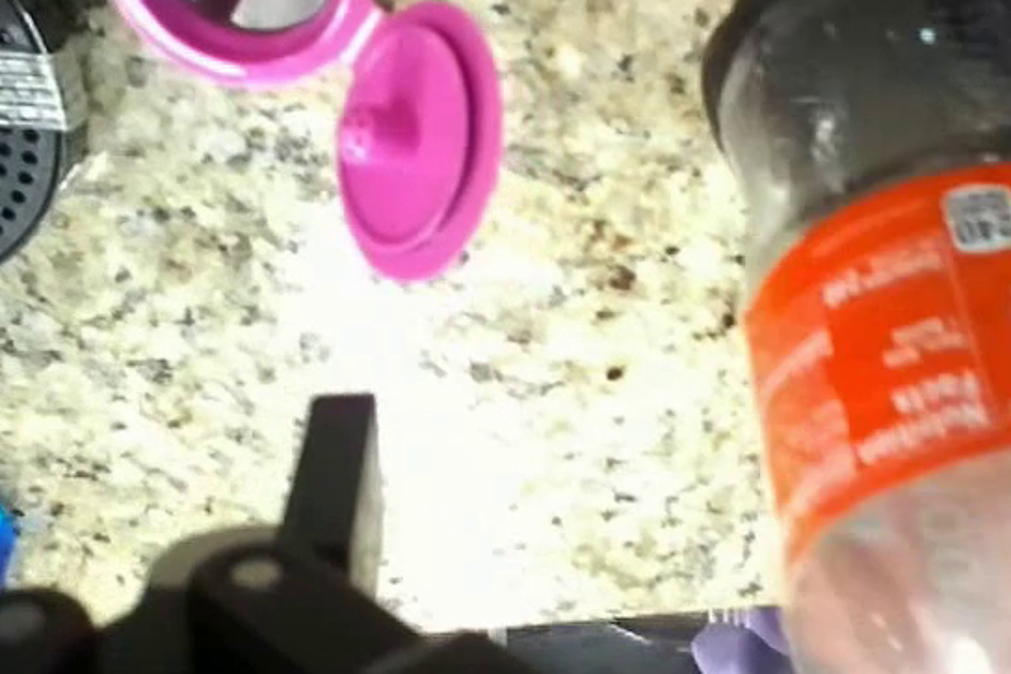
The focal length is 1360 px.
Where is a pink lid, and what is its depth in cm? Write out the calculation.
Position in the image: (422, 108)
Edge pixels: (413, 280), (428, 2)
Size in the image = √((428 - 413)² + (280 - 2)²) = 278 px
Real size ≈ 5.1 cm
Distance = focal length · real size / size in the image = 1360 · 5.1 / 278 = 24.9 cm
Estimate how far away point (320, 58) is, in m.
0.27
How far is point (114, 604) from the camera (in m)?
0.48
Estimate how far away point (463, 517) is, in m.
0.43
